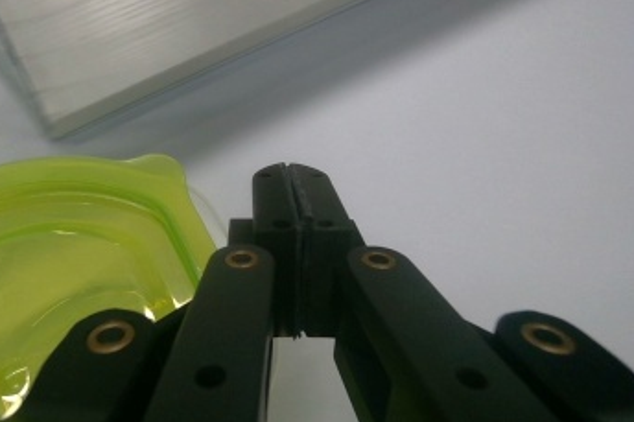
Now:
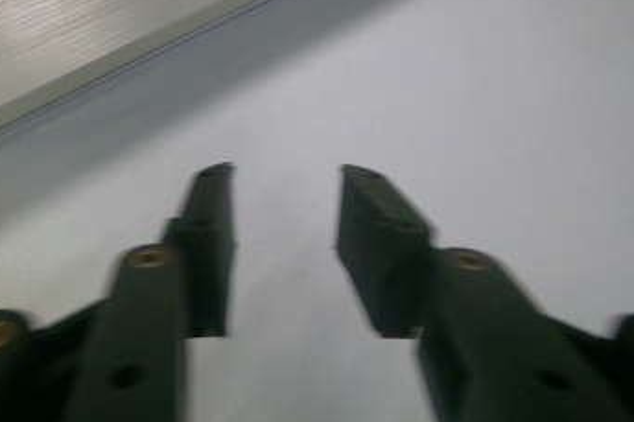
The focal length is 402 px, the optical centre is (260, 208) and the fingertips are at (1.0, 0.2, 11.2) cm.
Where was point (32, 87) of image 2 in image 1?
[139, 78]
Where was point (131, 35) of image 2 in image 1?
[231, 34]
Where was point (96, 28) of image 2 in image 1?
[197, 23]
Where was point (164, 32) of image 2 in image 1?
[263, 32]
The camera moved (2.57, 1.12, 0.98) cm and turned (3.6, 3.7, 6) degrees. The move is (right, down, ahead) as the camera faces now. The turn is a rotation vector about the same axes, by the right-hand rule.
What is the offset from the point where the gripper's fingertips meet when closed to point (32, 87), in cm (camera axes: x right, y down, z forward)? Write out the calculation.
Same point in image 1: (139, 78)
Lens distortion: small
Without the rotation = (139, 78) rotated by (-3.6, -3.7, -6) degrees = (101, 117)
Parallax in x = 101 - 32 = 69 px
Pixels from centre = 101 - 260 = -159 px
Depth = (focal length * move right - pixels from centre * move ahead) / parallax = (402 * 2.57 - (-159) * 0.98) / 69 = (1033.14 - (-155.82)) / 69 = 1188.96 / 69 = 17.2 cm
Right of the camera = (x - centre x) * depth / focal length = (32 - 260) * 17.2 / 402 = -9.8 cm
Down from the camera = (y - centre y) * depth / focal length = (87 - 208) * 17.2 / 402 = -5.2 cm
From the fingertips = (right, down, depth) - fingertips = (-9.8, -5.2, 17.2) - (1.0, 0.2, 11.2) = (-10.8, -5.4, 6.0) cm
Between the fingers? no
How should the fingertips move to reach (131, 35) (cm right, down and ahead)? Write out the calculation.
Same point in image 1: (231, 34)
Lens distortion: small
Without the rotation = (231, 34) rotated by (-3.6, -3.7, -6) degrees = (189, 67)
Parallax in x = 189 - 131 = 58 px
Pixels from centre = 189 - 260 = -71 px
Depth = (focal length * move right - pixels from centre * move ahead) / parallax = (402 * 2.57 - (-71) * 0.98) / 58 = (1033.14 - (-69.58)) / 58 = 1102.72 / 58 = 19.0 cm
Right of the camera = (x - centre x) * depth / focal length = (131 - 260) * 19.0 / 402 = -6.1 cm
Down from the camera = (y - centre y) * depth / focal length = (35 - 208) * 19.0 / 402 = -8.2 cm
From the fingertips = (right, down, depth) - fingertips = (-6.1, -8.2, 19.0) - (1.0, 0.2, 11.2) = (-7.1, -8.4, 7.8) cm
Between the fingers? no
